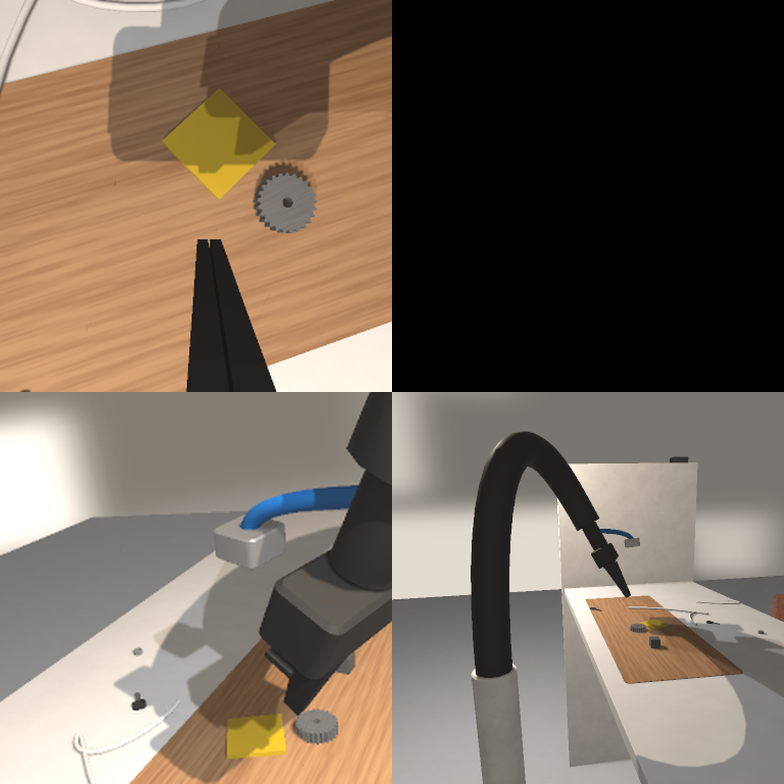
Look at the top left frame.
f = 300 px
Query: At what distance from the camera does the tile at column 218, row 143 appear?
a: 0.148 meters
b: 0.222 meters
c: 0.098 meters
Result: b
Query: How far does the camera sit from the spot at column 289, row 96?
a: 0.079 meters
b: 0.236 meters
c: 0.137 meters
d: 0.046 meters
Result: b
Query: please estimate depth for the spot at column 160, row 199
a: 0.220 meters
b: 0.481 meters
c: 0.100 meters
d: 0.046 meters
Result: a
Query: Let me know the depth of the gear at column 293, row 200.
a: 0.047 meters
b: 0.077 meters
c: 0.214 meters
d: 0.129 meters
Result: c
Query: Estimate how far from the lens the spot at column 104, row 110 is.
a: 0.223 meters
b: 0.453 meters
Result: a
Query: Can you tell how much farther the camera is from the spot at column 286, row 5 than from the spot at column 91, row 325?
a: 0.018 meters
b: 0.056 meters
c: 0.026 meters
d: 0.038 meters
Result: d
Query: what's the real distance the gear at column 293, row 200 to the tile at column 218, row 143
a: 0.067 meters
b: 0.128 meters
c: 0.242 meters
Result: a
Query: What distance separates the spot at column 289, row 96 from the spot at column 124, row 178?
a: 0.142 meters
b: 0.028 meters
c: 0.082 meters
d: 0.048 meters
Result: a
